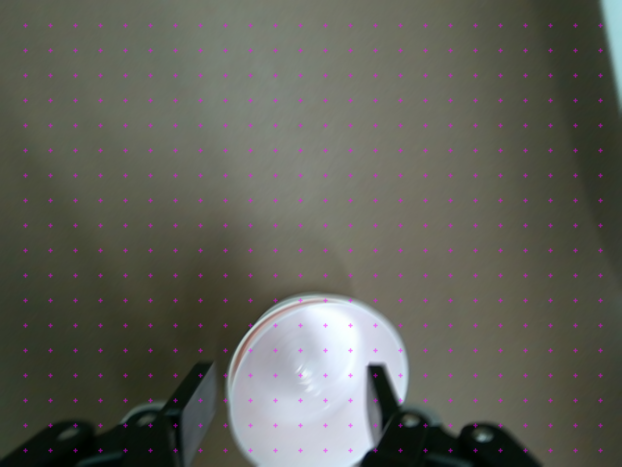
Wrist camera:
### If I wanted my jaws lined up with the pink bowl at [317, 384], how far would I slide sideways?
1.3 cm right

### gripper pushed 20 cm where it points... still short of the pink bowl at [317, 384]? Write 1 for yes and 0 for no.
0

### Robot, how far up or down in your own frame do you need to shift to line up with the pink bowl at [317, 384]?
5.6 cm down

